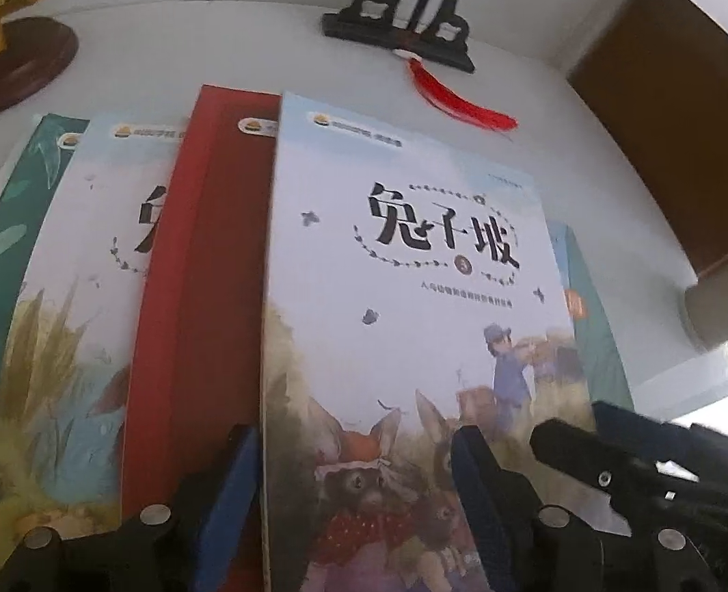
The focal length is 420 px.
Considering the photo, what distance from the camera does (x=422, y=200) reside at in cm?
19.3

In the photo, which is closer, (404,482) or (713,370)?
(404,482)

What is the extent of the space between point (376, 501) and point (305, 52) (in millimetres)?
325

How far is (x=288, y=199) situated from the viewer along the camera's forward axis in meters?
0.161

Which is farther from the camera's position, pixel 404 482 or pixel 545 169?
pixel 545 169

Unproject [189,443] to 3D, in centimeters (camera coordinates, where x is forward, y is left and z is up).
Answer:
(11.3, 5.3, -4.4)

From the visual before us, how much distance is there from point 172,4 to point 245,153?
275 mm

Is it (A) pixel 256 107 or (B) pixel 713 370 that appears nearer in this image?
(A) pixel 256 107

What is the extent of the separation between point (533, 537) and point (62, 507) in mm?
132

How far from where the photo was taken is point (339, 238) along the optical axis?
0.533 feet

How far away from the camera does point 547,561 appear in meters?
0.061

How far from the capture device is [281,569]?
0.331 feet

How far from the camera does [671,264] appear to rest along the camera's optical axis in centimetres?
36.2

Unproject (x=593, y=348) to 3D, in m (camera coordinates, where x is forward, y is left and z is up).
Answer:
(0.222, -0.137, -0.029)

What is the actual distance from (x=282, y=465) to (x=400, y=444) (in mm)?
41

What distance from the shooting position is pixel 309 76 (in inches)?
11.20

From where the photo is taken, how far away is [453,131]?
0.309 metres

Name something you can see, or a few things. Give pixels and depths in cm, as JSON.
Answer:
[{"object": "white table", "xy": [195, 41], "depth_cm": 26.9}, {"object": "thin pale-blue paperback picture book", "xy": [414, 349], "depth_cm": 15.3}, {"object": "red-covered book", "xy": [202, 308], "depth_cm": 13.5}]
